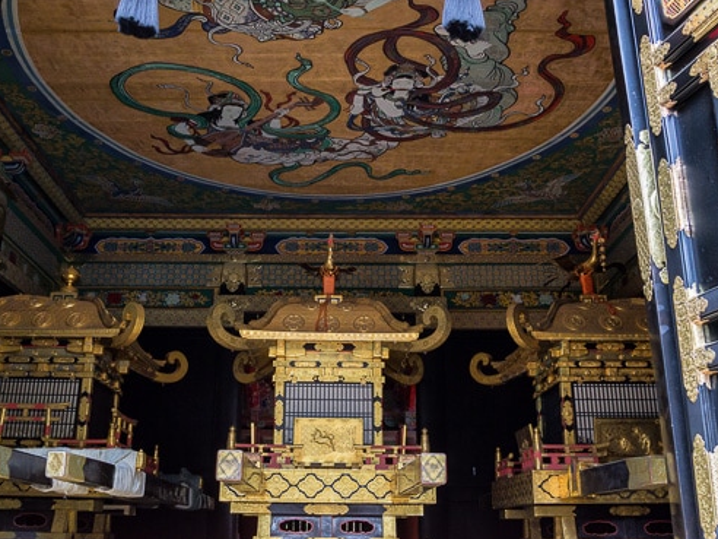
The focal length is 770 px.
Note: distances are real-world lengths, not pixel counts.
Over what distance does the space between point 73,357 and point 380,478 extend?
9.21 ft

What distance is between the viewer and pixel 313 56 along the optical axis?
604cm

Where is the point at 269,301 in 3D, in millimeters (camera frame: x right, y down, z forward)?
(-1047, 373, 8919)

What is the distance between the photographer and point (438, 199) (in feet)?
28.7

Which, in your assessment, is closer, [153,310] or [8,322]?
[8,322]

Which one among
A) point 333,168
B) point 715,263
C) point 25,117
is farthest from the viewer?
point 333,168

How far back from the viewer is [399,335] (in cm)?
608

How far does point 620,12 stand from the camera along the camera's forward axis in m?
3.76

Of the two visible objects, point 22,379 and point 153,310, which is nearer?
point 22,379

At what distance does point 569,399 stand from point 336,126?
125 inches

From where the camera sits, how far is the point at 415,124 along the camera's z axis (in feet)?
23.5

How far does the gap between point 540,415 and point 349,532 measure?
2.30 m

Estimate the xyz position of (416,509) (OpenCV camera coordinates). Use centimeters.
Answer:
(40, 165, 534)

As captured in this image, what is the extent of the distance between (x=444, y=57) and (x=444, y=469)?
131 inches

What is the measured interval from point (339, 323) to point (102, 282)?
3978 millimetres

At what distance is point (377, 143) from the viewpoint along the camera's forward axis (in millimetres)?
7506

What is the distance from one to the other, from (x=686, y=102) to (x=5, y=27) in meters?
4.65

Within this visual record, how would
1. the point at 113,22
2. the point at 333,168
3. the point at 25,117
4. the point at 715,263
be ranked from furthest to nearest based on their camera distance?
the point at 333,168 > the point at 25,117 > the point at 113,22 > the point at 715,263

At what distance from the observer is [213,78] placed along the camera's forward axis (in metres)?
6.36

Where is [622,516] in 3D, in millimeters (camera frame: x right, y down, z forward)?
(1909, 1791, 5675)

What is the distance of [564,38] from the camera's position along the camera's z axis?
5872mm

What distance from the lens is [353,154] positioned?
7720mm

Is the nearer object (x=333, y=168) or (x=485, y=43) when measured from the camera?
(x=485, y=43)
